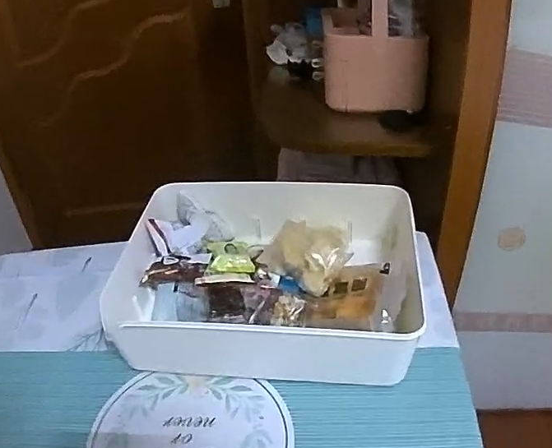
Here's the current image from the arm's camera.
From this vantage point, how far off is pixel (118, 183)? Roughly 157.0 cm from the viewpoint.
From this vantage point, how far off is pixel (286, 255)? Roughly 53.6 cm from the viewpoint.
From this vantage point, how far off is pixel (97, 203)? Roughly 161.8 cm from the viewpoint.
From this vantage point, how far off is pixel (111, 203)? Roughly 161.4 cm from the viewpoint.
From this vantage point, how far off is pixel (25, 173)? Roughly 154.4 cm from the viewpoint.
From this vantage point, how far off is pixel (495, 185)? Roughly 76.2 cm from the viewpoint.
